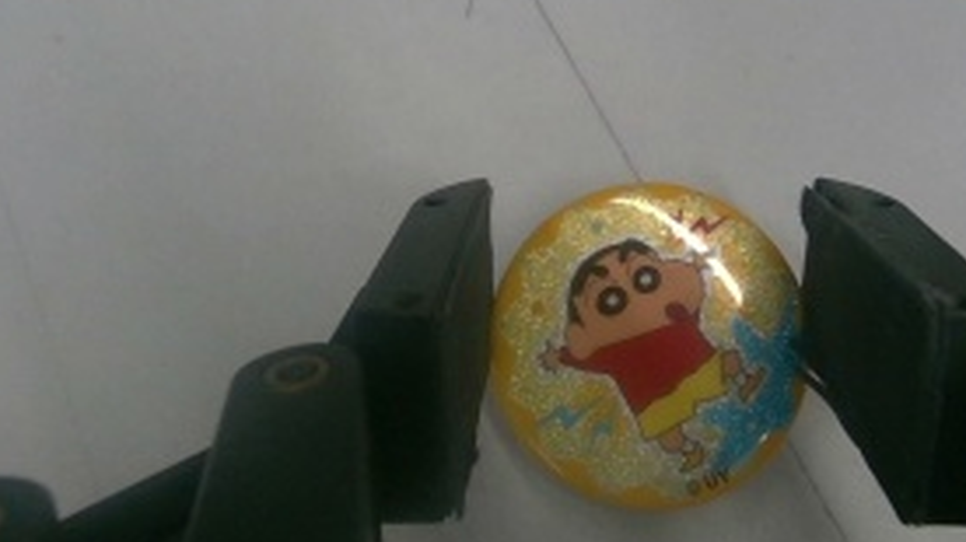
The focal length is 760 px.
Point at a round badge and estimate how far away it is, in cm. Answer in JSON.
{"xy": [649, 302], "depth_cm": 9.0}
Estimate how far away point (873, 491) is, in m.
0.11
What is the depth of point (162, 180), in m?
0.12
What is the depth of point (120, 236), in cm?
12.0
